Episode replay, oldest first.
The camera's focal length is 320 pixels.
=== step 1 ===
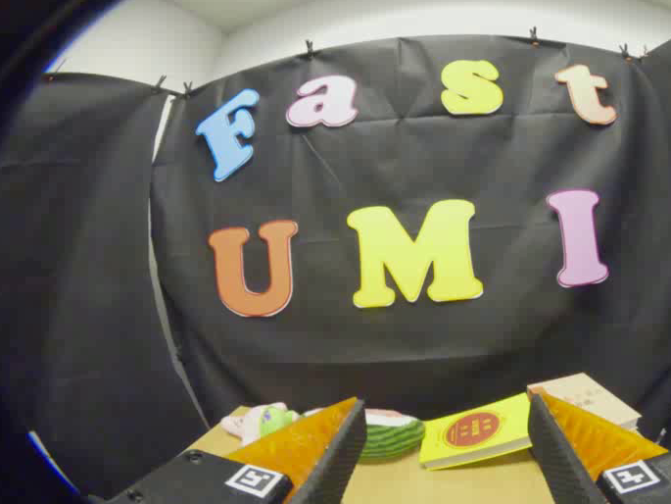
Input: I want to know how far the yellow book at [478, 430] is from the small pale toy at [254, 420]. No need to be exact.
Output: 55 centimeters
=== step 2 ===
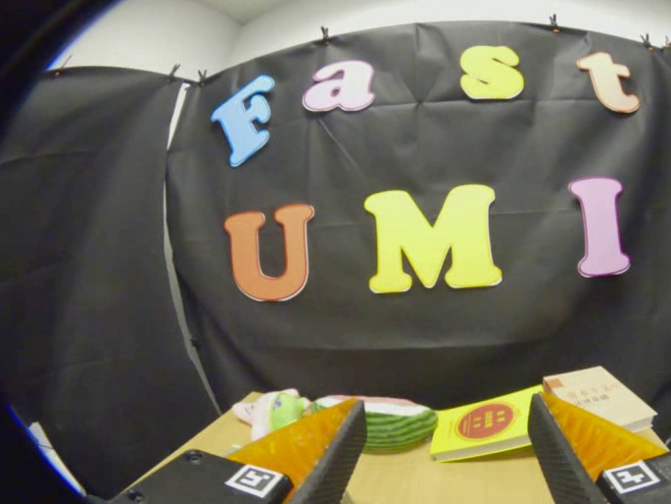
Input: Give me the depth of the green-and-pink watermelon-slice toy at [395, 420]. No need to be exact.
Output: 57 centimeters
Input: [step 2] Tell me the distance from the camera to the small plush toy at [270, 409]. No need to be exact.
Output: 70 centimeters
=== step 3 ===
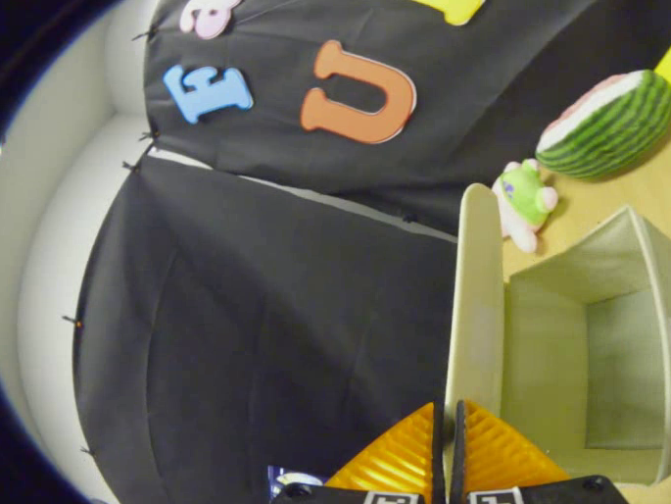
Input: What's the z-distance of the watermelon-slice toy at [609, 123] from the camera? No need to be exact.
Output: 29 centimeters
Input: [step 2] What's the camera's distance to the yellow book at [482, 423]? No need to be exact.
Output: 51 centimeters
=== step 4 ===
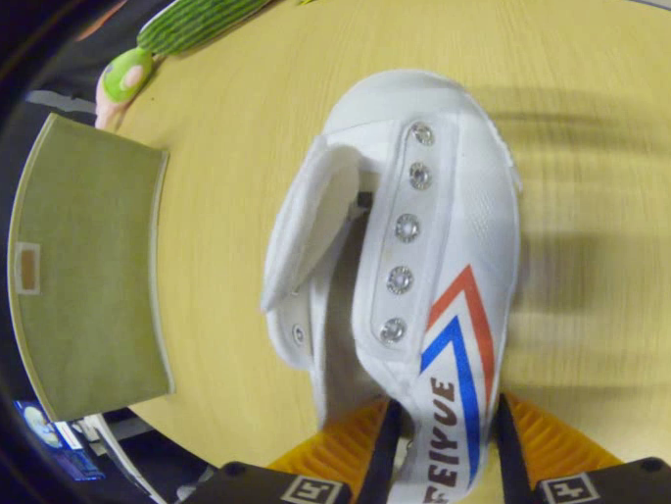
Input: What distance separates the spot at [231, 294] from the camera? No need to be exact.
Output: 20 centimeters
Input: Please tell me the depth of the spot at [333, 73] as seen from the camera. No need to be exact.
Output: 19 centimeters
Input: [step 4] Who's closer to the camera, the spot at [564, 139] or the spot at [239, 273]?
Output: The spot at [564, 139]
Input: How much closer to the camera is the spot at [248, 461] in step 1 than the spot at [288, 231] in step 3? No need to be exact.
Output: 98 centimeters
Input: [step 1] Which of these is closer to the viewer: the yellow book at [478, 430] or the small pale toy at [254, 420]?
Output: The yellow book
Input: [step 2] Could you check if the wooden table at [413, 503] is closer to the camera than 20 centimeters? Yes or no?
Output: No
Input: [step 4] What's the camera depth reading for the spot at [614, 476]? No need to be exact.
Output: 3 centimeters
